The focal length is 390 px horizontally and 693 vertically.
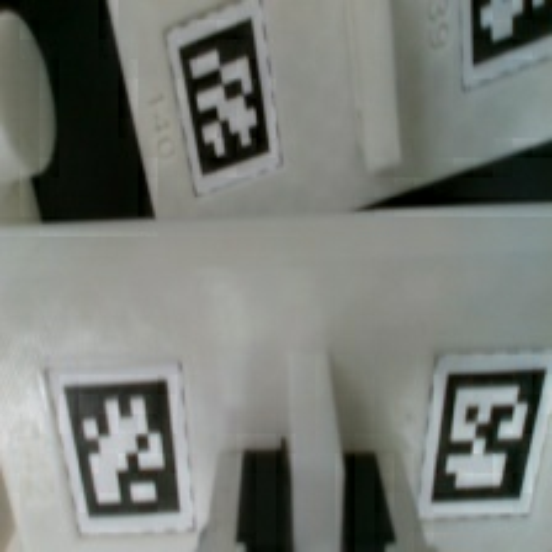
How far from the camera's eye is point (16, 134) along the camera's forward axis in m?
0.09

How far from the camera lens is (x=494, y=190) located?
0.12 metres

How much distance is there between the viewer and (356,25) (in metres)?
0.08

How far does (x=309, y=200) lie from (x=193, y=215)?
34 millimetres

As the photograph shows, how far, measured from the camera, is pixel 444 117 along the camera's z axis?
0.10 meters

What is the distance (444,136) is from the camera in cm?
10.5

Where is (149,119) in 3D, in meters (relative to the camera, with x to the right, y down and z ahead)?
(-0.036, -0.023, 0.107)

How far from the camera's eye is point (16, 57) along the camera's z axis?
9.1cm

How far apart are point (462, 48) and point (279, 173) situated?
0.05 meters

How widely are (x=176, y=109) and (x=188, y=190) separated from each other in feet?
0.04

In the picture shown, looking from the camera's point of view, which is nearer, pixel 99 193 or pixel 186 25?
pixel 186 25

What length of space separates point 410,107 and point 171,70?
6.4cm

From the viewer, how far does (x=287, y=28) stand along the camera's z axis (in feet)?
0.33

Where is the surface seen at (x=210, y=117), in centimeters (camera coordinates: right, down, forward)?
(-1.9, -2.4, 10.7)

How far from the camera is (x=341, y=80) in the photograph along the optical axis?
0.336 ft

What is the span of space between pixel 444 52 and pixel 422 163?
0.02m

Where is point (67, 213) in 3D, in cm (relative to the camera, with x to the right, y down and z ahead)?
(-6.9, -1.1, 12.7)

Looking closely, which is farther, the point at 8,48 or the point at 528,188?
the point at 528,188

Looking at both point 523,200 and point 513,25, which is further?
point 523,200

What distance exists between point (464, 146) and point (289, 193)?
0.157 feet

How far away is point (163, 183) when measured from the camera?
0.11m
